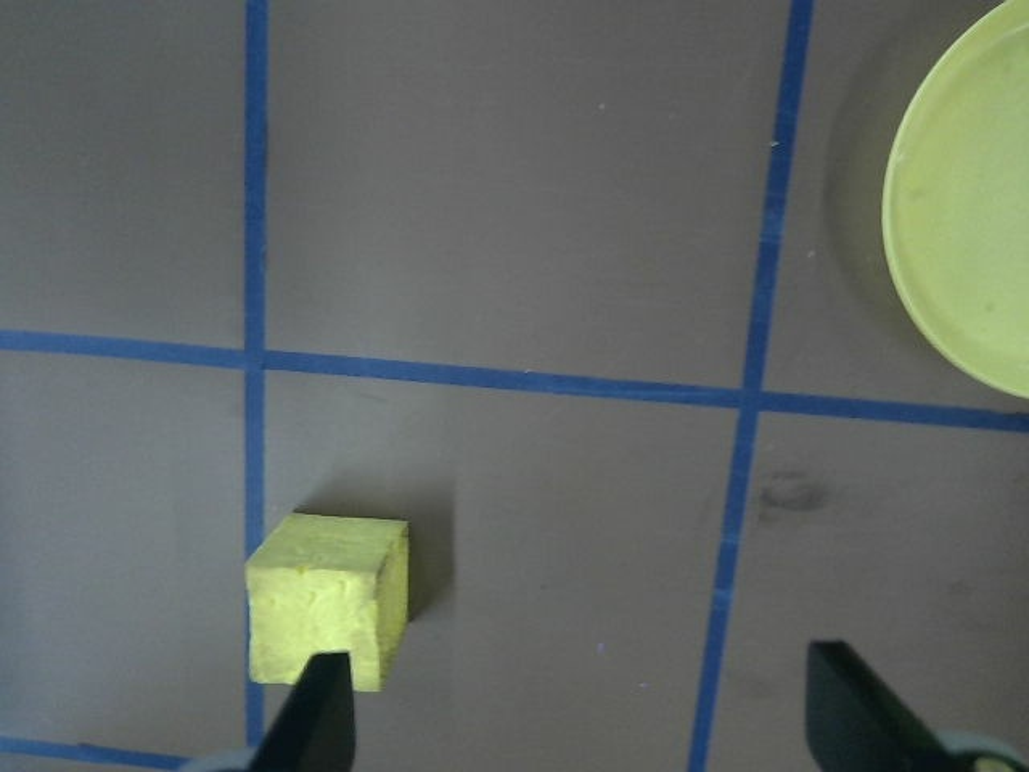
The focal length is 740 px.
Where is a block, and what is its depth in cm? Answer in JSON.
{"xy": [327, 579], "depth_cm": 32.7}
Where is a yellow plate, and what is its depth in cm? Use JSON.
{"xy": [955, 193], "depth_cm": 33.4}
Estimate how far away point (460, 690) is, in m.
0.402
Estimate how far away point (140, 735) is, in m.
0.417
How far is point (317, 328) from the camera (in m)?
0.364
